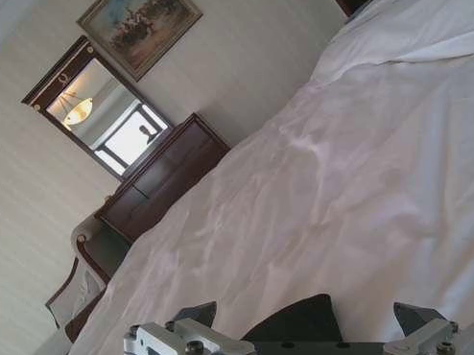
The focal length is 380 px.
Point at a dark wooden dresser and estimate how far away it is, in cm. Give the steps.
Position in the image: (193, 149)
Edge pixels: (113, 228), (211, 129)
Span in the image = sqrt((211 - 113)^2 + (228 - 129)^2) = 139 px
Physical span ≈ 113.5 cm
Distance from the camera = focal length * physical span / span in the image = 380 * 113.5 / 139 = 310.3 cm
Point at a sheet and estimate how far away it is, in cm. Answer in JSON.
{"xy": [432, 182], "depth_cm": 35.3}
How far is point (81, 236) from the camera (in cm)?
277.4
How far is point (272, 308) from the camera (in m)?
0.403
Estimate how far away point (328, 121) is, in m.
0.753
